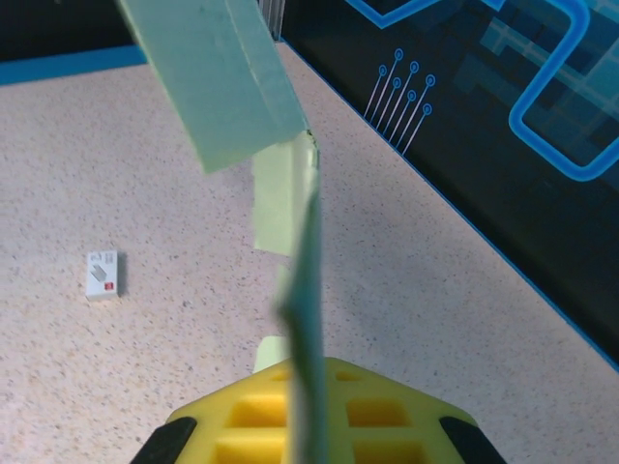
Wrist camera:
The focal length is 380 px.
The estimated distance from the tag seen at column 103, row 274 to the spot at pixel column 601, row 22 is 0.590 m.
Seen from the camera, of the spot at pixel column 445, row 365 and the spot at pixel column 62, row 397 the further one is the spot at pixel column 445, row 365.
Checking the spot at pixel column 41, row 360 against the spot at pixel column 503, row 239, the farther from the camera turns out to be the spot at pixel column 503, row 239.
In this image, the spot at pixel column 413, row 189 is behind the spot at pixel column 601, row 22 by roughly 0.217 m.
By my estimate, the spot at pixel column 143, row 120 is 0.580 m from the camera.
